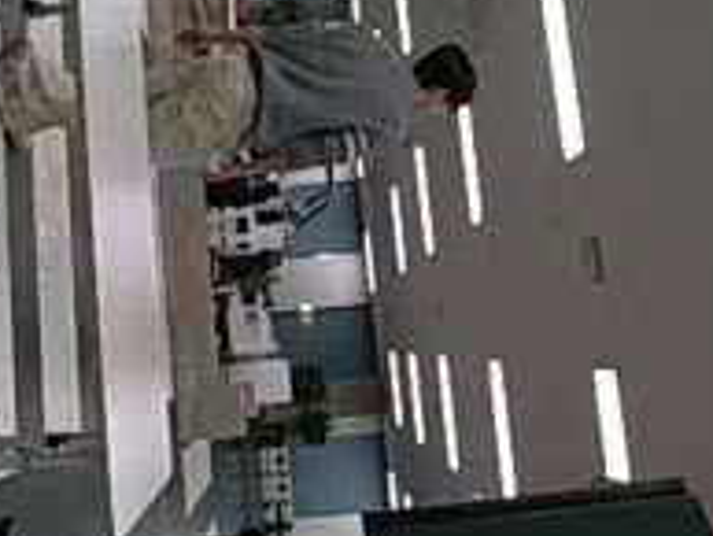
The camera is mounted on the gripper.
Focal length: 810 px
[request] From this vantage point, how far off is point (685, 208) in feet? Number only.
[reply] 11.5
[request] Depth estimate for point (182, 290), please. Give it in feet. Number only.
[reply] 23.4
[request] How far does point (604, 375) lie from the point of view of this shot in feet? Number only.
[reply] 14.7
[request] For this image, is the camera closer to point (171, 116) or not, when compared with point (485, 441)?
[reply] Yes
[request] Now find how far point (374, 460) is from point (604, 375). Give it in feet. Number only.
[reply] 26.9
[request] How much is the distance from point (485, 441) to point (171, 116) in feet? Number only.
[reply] 18.0
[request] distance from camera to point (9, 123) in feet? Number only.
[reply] 9.9
